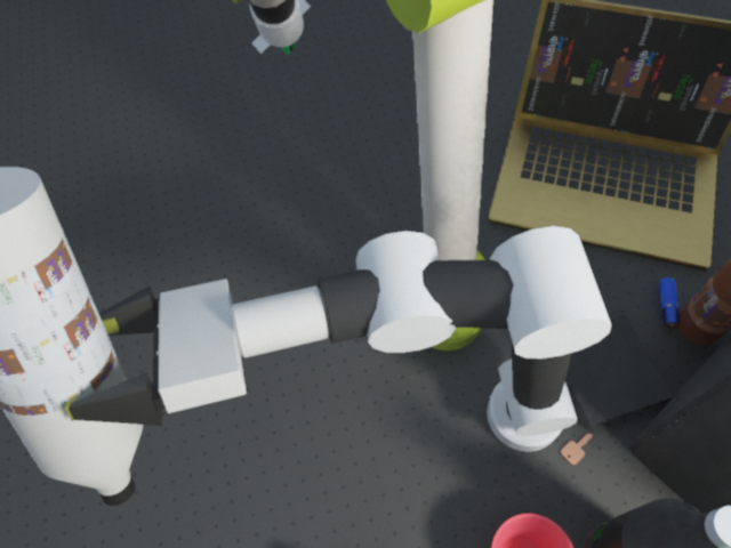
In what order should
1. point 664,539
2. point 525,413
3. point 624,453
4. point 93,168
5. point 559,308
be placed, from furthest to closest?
point 93,168 → point 624,453 → point 525,413 → point 664,539 → point 559,308

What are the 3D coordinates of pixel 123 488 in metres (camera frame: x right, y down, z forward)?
(-0.219, 0.194, 0.553)

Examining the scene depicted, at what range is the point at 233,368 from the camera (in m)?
0.450

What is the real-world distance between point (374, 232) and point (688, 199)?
0.489m

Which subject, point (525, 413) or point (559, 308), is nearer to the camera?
point (559, 308)

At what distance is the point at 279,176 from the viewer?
1.030 m

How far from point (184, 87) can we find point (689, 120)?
874 mm

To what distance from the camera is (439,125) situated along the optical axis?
53.5 centimetres

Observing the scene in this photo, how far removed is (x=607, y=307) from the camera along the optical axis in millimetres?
881

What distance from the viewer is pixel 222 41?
1197mm

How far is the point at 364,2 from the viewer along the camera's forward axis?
1.228 m

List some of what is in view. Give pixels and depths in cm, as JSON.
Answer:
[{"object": "battery", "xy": [669, 303], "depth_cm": 85.7}, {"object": "bottle", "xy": [55, 347], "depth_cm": 42.3}, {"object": "laptop", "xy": [620, 130], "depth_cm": 100.7}, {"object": "key", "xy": [575, 450], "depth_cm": 78.5}]

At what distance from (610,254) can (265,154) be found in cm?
58.5

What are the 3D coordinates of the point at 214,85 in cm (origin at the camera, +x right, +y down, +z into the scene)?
(-28.3, -35.3, 114.1)

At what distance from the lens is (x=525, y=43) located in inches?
45.13

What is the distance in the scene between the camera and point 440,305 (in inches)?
19.25

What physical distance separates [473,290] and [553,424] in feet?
1.016

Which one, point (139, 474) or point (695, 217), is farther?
point (695, 217)
